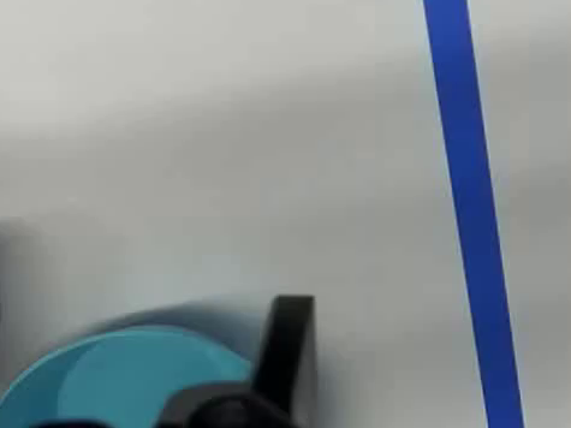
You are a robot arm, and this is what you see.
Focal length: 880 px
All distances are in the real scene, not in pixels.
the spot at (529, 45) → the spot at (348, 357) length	215 mm
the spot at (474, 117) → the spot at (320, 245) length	115 mm
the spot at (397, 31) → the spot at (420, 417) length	246 mm
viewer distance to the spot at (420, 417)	557 mm
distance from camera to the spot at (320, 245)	513 mm
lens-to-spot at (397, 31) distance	467 mm
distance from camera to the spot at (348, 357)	540 mm
